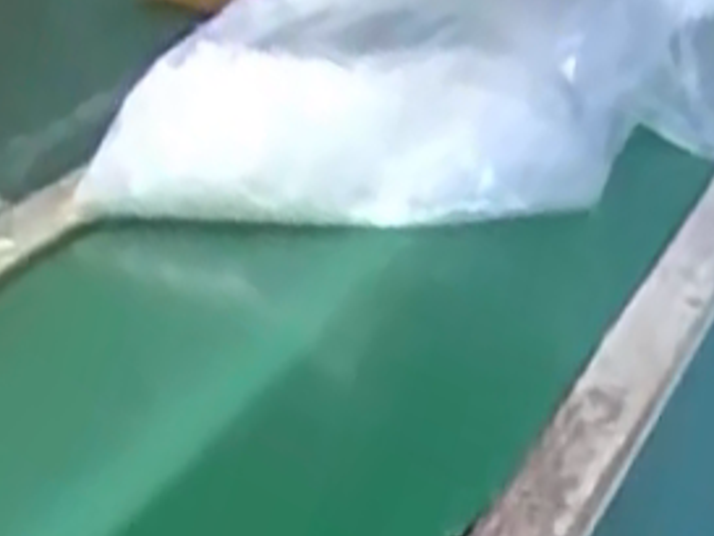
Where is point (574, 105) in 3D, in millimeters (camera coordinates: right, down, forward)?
(131, -98, 992)

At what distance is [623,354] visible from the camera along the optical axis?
2.624 ft

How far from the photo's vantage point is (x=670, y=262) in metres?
0.905

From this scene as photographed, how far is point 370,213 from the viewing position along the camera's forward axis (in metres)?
0.948

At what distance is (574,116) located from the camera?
39.16 inches

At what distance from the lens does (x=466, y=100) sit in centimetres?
99.4

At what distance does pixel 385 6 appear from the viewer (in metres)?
1.081

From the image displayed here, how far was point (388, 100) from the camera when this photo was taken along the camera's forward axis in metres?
0.983

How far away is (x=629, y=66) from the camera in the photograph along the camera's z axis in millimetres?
967

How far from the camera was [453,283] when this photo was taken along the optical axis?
3.216 feet

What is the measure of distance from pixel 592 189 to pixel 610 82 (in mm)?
70

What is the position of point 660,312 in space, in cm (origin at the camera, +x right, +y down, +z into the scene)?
(15.7, 2.3, 84.7)

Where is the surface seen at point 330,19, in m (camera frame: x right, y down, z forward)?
(-0.017, -0.162, 1.088)

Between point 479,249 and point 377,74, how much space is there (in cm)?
12.5

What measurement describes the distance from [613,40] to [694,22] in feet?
0.158
